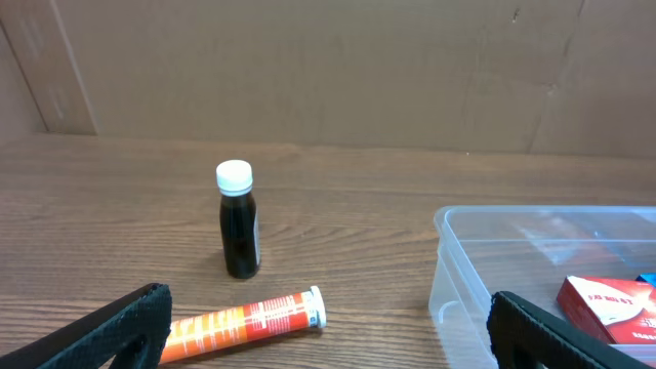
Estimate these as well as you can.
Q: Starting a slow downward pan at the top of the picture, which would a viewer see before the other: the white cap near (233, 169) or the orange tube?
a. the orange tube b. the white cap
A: b. the white cap
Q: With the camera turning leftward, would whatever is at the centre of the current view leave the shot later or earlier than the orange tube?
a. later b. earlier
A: b. earlier
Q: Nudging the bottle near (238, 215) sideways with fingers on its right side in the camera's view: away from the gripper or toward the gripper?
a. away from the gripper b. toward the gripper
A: a. away from the gripper
